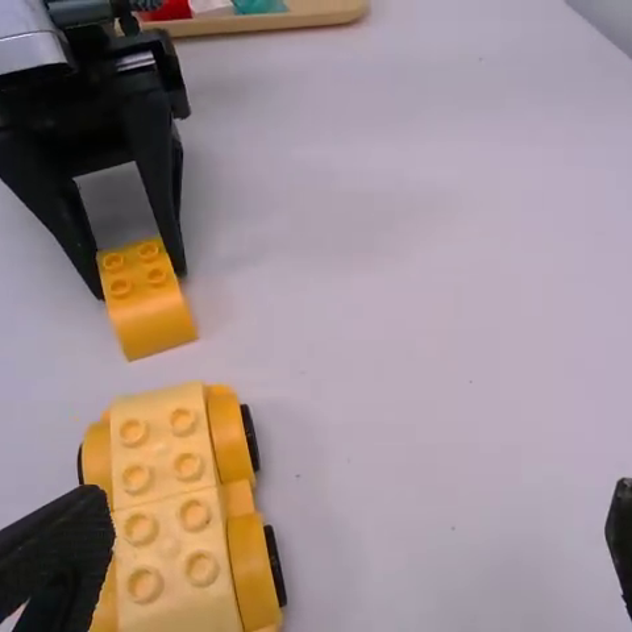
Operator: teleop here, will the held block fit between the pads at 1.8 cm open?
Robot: no
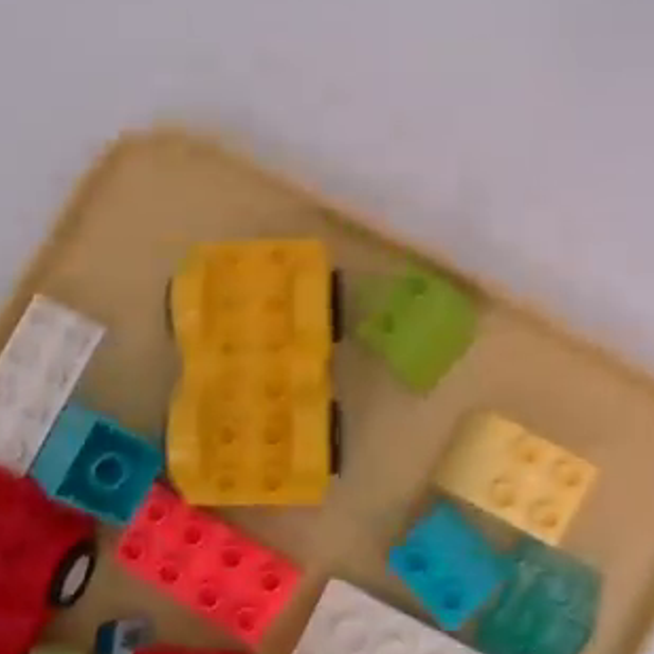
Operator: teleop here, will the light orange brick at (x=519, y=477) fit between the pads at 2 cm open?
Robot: no
